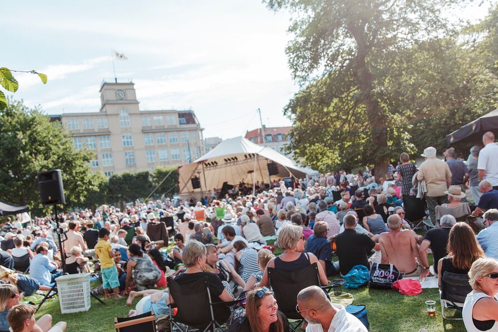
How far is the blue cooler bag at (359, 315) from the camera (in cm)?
393.9
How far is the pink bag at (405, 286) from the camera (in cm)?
564.5
